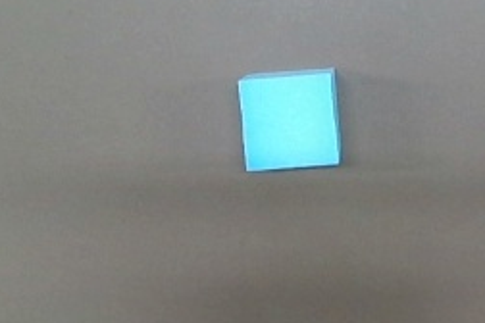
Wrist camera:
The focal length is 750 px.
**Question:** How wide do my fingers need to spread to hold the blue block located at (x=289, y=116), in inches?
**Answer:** Approximately 2.4 inches

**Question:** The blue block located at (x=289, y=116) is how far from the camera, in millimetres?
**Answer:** Approximately 483 millimetres

